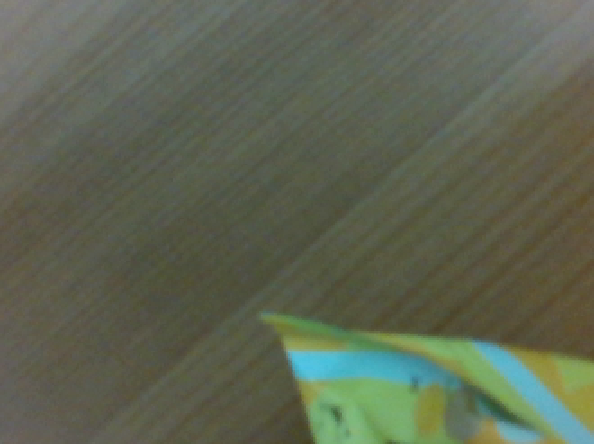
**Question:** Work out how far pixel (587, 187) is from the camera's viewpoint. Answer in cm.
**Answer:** 13.4 centimetres or so.

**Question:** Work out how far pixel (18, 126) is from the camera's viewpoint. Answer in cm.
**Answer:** 12.0 centimetres or so.

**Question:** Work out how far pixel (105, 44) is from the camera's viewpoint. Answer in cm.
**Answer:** 12.1 centimetres or so.

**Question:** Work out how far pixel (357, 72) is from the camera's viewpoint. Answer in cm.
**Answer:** 12.7 centimetres or so.

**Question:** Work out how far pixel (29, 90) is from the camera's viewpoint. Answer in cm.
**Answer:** 12.0 centimetres or so.

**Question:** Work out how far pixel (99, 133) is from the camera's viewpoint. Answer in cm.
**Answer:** 12.2 centimetres or so.

